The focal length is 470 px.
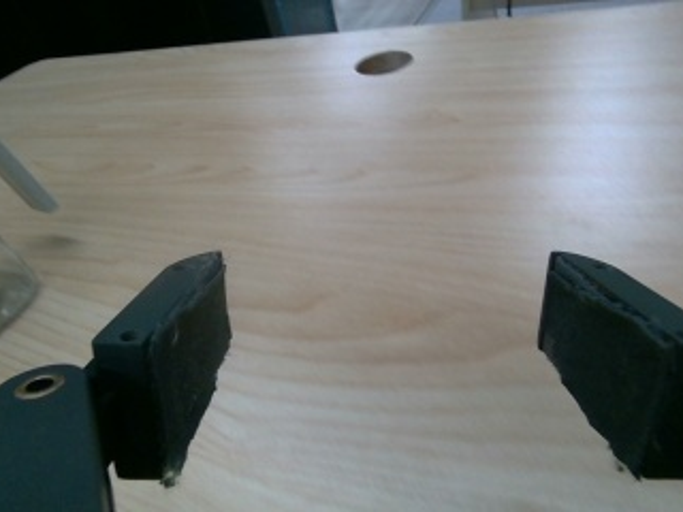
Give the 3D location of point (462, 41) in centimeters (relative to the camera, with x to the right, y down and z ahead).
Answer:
(10.4, -18.5, 39.7)

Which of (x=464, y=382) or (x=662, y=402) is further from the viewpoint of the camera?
(x=464, y=382)

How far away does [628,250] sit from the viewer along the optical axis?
0.645 ft

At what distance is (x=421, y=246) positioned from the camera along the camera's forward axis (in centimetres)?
22.5

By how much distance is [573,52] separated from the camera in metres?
0.340

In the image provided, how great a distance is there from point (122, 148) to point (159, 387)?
0.364m

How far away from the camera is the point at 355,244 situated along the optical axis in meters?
0.235

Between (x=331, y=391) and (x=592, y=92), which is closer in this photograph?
(x=331, y=391)

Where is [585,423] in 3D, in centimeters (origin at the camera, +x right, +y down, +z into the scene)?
(8.0, 5.5, 15.0)

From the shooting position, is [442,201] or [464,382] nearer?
[464,382]

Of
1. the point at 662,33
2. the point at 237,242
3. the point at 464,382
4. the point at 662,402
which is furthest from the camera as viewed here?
the point at 662,33

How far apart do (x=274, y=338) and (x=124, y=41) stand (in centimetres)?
137.7

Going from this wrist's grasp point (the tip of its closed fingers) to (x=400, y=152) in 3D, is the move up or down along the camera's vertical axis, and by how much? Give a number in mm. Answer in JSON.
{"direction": "up", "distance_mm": 71}

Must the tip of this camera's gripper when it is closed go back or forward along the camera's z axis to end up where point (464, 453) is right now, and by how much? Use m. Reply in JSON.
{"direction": "forward", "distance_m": 0.039}

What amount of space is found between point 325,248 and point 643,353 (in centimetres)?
17.9

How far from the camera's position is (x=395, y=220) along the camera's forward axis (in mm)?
243

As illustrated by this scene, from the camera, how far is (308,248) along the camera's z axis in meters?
0.241

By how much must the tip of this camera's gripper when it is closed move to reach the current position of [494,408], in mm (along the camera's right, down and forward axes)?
(43, 47, 48)

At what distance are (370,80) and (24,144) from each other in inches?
12.93

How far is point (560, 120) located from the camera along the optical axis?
278 millimetres

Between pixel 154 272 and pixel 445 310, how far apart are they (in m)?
0.157

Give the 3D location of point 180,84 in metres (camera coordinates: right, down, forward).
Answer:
(-0.161, -0.172, 0.463)

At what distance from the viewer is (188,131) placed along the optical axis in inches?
14.85

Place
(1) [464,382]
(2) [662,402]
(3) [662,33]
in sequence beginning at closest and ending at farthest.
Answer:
(2) [662,402]
(1) [464,382]
(3) [662,33]

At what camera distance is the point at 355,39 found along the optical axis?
0.454 meters

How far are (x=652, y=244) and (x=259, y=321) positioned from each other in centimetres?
17.5

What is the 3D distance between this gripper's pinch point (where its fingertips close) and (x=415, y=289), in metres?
0.097
